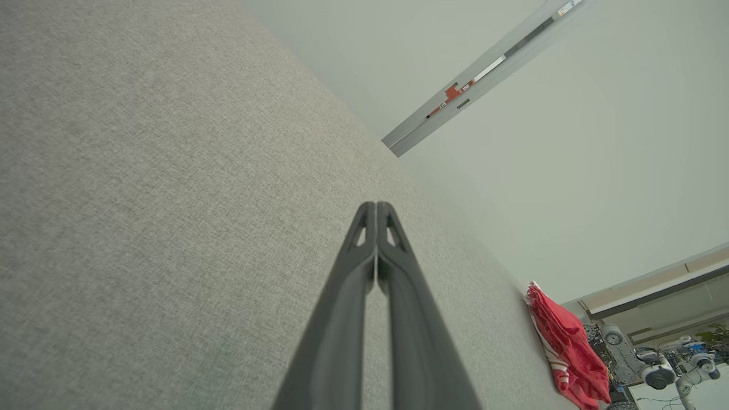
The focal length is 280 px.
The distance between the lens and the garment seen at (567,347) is 17.6 in.
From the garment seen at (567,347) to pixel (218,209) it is 22.3 in.
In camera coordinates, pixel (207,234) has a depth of 7.0 in.
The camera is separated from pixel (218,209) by 7.6 in.
